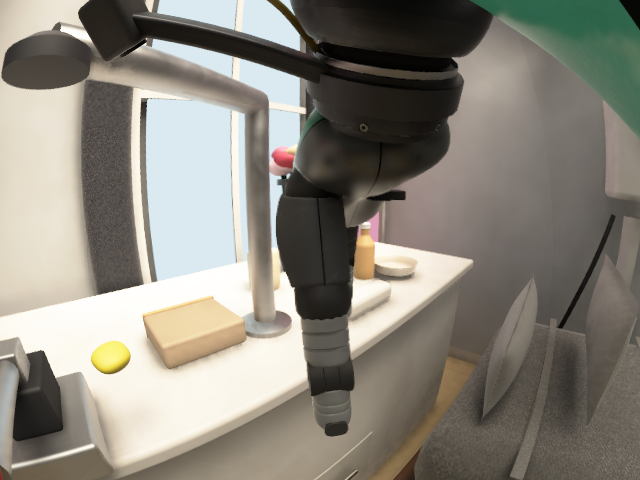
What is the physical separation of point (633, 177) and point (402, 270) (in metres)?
1.049

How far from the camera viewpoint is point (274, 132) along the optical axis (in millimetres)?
1241

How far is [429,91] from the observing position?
84mm

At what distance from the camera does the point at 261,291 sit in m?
0.604

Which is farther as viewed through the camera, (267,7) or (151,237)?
(267,7)

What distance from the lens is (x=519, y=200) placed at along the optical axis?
4.300ft

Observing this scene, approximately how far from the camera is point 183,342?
47.1 cm

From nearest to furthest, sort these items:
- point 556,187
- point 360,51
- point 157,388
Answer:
point 360,51, point 157,388, point 556,187

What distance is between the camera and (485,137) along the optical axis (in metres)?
1.381

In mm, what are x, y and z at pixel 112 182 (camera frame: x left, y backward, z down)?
(654, -763, -181)

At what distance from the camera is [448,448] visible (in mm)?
496

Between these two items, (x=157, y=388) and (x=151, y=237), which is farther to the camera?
(x=151, y=237)

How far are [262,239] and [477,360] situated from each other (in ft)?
5.513

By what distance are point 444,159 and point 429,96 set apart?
1.702 metres

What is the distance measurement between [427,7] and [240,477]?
2.233 ft

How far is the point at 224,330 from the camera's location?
1.742 feet

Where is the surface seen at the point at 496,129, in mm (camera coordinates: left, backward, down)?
(-952, -1326, -596)

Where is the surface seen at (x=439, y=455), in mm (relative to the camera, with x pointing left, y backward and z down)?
(-265, -497, 477)

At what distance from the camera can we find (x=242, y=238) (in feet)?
3.976

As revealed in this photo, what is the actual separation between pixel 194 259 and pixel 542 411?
1.226m

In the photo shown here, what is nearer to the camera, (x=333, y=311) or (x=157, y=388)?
(x=333, y=311)

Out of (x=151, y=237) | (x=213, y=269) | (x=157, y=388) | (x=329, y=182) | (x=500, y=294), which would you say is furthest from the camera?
(x=500, y=294)

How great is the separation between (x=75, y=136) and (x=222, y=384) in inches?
36.50
